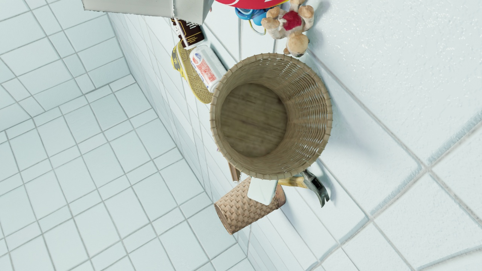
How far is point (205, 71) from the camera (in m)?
1.012
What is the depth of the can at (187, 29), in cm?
106.0
